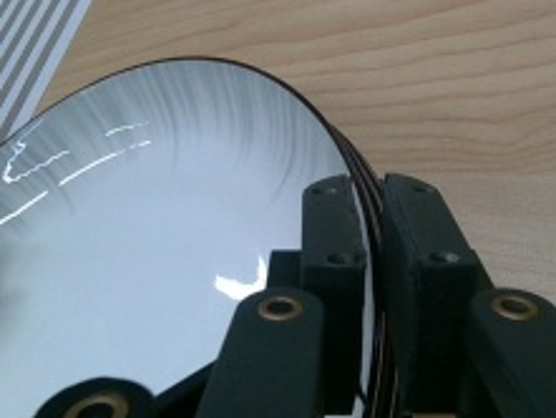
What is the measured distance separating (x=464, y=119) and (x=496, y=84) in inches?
0.61

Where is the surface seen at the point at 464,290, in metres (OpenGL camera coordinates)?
(0.025, -0.011, -0.072)

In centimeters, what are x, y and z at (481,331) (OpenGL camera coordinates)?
(2.5, -1.5, -6.6)

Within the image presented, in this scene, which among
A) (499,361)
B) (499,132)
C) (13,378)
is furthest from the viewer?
(13,378)

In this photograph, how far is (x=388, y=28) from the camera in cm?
20.1

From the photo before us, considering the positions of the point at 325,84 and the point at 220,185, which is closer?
the point at 220,185

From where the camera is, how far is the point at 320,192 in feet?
0.311

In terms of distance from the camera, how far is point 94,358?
0.177m

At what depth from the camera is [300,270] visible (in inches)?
2.97

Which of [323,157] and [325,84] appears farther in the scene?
[325,84]

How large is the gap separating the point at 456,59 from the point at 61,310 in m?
0.157

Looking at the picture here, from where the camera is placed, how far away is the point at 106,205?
0.195 m

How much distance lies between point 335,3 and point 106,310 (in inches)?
5.83

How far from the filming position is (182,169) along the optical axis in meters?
0.182

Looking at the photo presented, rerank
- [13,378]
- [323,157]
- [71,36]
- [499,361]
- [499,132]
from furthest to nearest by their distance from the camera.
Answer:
[71,36], [13,378], [499,132], [323,157], [499,361]

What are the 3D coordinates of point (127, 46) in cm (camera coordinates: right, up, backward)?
(-7.9, 8.6, -29.4)

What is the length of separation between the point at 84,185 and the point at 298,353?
0.513 feet

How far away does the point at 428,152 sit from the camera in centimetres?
16.7

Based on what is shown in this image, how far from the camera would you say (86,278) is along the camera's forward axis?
190 millimetres

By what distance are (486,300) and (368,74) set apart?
139mm

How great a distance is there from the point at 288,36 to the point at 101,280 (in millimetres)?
123

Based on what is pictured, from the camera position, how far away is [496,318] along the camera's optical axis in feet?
0.218

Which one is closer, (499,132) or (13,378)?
(499,132)
